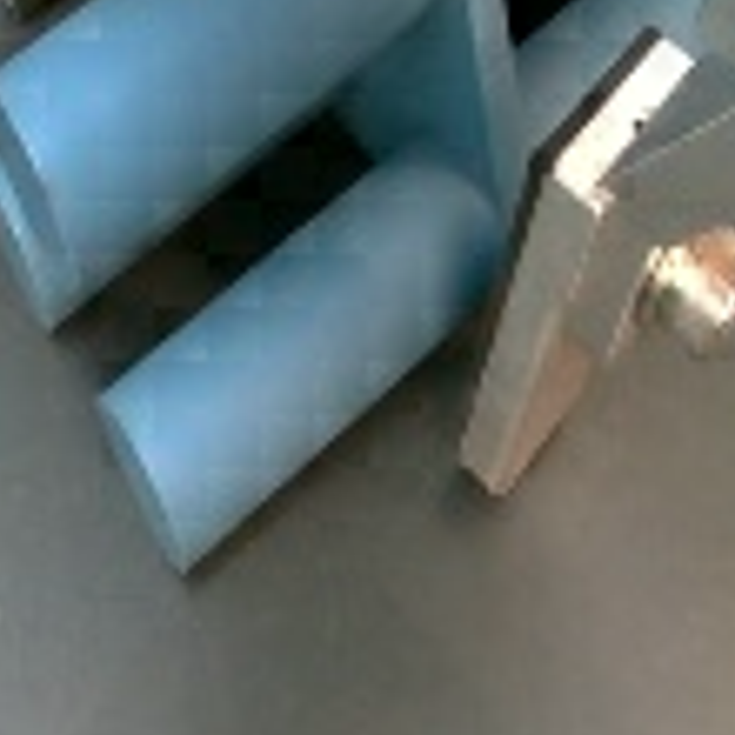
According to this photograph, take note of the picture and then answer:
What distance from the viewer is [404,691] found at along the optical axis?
0.418 feet

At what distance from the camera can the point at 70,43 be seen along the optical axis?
101 mm

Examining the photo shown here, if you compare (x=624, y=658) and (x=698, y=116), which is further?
(x=624, y=658)

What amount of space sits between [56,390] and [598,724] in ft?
0.245

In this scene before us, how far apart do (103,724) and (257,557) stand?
25 mm

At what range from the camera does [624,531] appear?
0.140 meters

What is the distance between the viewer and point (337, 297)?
123mm

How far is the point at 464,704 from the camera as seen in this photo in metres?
0.128

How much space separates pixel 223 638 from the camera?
0.127 metres

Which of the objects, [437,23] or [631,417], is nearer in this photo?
[437,23]

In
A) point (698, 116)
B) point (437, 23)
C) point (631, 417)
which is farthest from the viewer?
point (631, 417)

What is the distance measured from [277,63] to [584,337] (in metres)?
0.041

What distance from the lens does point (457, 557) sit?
0.135 meters

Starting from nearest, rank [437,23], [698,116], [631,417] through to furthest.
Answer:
1. [698,116]
2. [437,23]
3. [631,417]

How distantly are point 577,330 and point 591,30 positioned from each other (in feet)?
0.122

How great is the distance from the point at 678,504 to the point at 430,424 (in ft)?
0.105

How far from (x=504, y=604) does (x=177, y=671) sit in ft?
0.134

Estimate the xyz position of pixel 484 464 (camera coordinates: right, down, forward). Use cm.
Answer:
(1.4, 0.9, 13.2)

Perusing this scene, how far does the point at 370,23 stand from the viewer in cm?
11.4

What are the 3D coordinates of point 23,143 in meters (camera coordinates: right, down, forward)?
(-0.033, -0.016, 0.097)

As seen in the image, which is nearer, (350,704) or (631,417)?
(350,704)

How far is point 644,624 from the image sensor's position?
0.443 feet

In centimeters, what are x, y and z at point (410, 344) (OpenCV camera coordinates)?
(0.5, -0.2, 13.0)
